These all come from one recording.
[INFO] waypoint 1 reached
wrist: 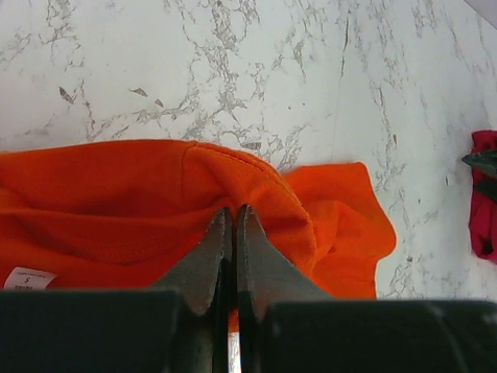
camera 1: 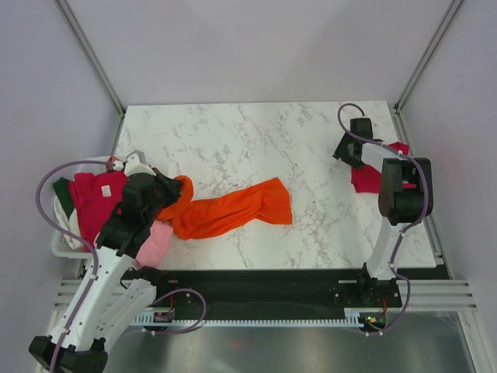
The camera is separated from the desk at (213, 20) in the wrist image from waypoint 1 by four hundred fourteen millimetres.
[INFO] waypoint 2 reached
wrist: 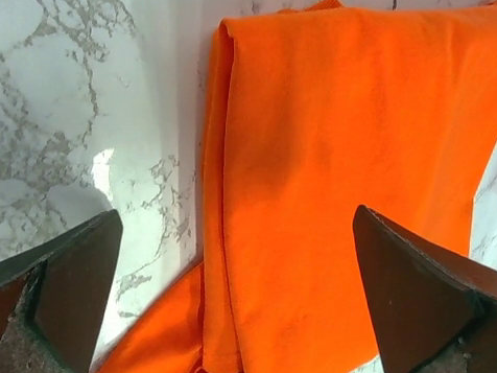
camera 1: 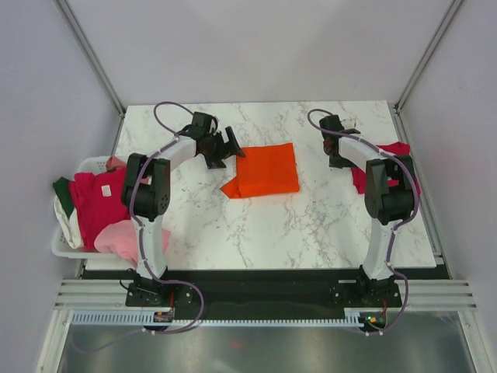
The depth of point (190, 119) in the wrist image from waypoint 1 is three hundred eighty-eight millimetres.
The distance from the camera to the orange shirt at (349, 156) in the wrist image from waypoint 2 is one hundred seventy-two millimetres.
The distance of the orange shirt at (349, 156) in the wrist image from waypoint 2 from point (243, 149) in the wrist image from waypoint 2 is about fifty-two millimetres.
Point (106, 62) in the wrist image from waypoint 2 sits one hundred twenty-seven millimetres from the camera.
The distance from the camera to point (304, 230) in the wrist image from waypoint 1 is one hundred fifty millimetres.
